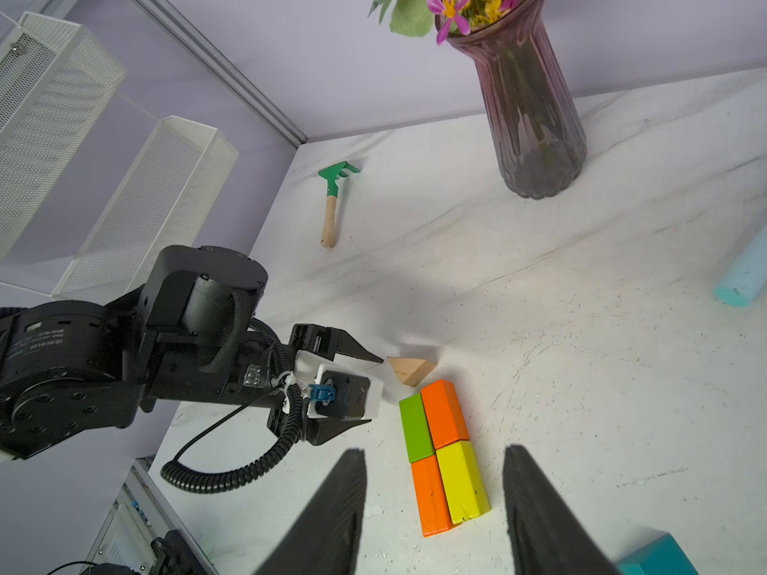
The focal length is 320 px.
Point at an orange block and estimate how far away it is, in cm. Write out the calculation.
Pixel: (441, 400)
Endpoints: (426, 418), (460, 408)
Apparent size = sqrt((460 - 426)**2 + (418 - 408)**2) = 35 px
Physical size ~ 3.7 cm
Depth = focal length * physical size / apparent size = 320 * 3.7 / 35 = 33.8 cm
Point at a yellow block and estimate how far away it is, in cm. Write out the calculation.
Pixel: (466, 496)
Endpoints: (444, 486), (481, 475)
Apparent size = sqrt((481 - 444)**2 + (486 - 475)**2) = 39 px
Physical size ~ 3.7 cm
Depth = focal length * physical size / apparent size = 320 * 3.7 / 39 = 30.4 cm
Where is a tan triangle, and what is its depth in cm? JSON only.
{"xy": [412, 370], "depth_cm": 37.5}
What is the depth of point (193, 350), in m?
0.26
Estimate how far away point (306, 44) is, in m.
0.55
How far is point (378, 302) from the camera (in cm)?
47.7
